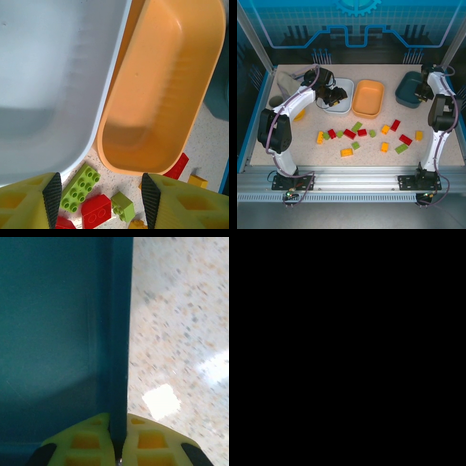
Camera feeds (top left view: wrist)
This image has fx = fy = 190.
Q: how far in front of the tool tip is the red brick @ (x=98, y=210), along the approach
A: 10.3 cm.
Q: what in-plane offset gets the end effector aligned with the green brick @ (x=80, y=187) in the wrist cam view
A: Left: 2.8 cm, down: 12.6 cm.
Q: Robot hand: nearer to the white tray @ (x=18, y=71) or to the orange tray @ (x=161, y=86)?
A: The white tray.
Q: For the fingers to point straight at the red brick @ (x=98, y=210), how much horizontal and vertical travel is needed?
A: Left: 0.4 cm, down: 16.7 cm.
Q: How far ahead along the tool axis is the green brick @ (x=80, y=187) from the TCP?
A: 10.7 cm.
